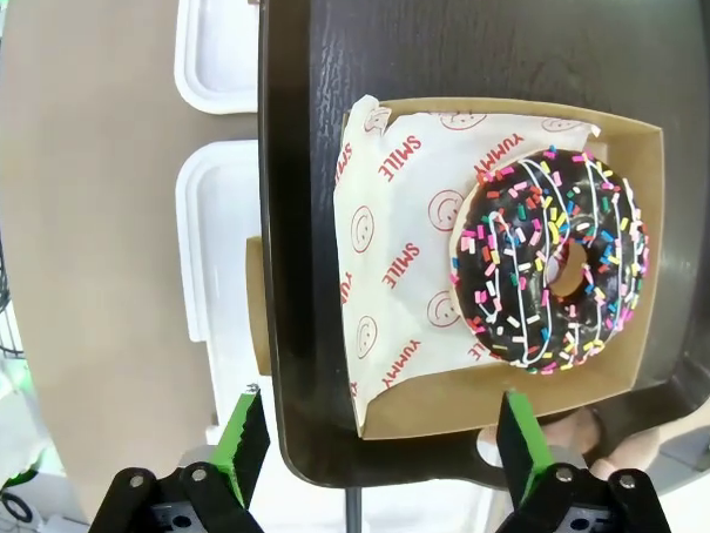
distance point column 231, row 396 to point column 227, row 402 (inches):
0.3
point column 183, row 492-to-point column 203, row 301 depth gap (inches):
11.0
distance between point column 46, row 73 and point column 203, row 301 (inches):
11.9
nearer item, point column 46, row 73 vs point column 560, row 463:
point column 560, row 463
